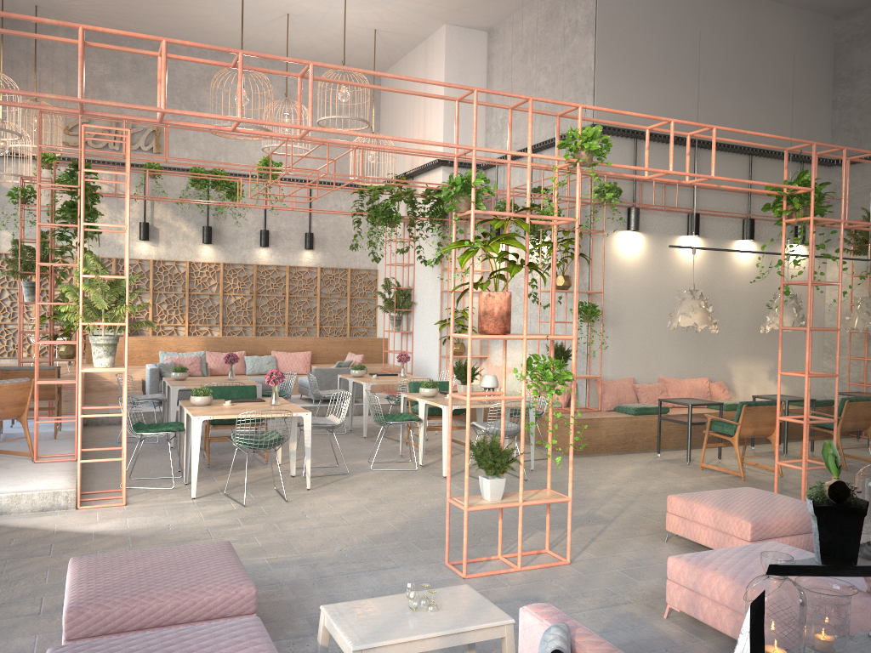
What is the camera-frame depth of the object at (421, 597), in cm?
380.1
